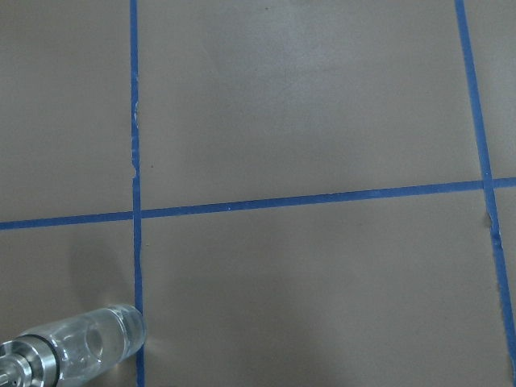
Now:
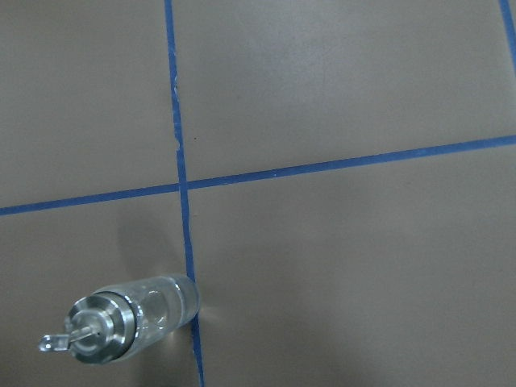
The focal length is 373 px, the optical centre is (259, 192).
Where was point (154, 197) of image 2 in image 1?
[107, 224]
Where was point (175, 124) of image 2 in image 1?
[133, 151]
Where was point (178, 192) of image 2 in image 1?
[132, 220]
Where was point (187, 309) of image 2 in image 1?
[131, 342]
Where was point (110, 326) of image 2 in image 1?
[27, 373]
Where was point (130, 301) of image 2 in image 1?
[55, 344]
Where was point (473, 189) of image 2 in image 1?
[425, 234]
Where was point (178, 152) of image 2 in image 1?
[134, 180]
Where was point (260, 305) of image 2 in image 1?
[206, 340]
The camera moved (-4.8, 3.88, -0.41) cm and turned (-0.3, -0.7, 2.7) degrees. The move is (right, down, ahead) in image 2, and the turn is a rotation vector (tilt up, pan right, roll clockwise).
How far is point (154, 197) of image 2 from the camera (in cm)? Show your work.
In image 1: (107, 224)
Lens distortion: small
Without the rotation = (107, 224) rotated by (0.3, 0.7, -2.7) degrees = (114, 229)
Disparity in x = 114 - 154 = -40 px
Pixels from centre = 114 - 259 = -145 px
Depth = (focal length * move right - pixels from centre * move ahead) / disparity = (373 * (-4.8) - (-145) * (-0.41)) / (-40) = (-1790.4 - 59.45) / (-40) = -1849.85 / (-40) = 46.2 cm
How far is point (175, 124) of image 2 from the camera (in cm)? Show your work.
In image 1: (133, 151)
Lens distortion: small
Without the rotation = (133, 151) rotated by (0.3, 0.7, -2.7) degrees = (136, 155)
Disparity in x = 136 - 175 = -39 px
Pixels from centre = 136 - 259 = -123 px
Depth = (focal length * move right - pixels from centre * move ahead) / disparity = (373 * (-4.8) - (-123) * (-0.41)) / (-39) = (-1790.4 - 50.43) / (-39) = -1840.83 / (-39) = 47.2 cm
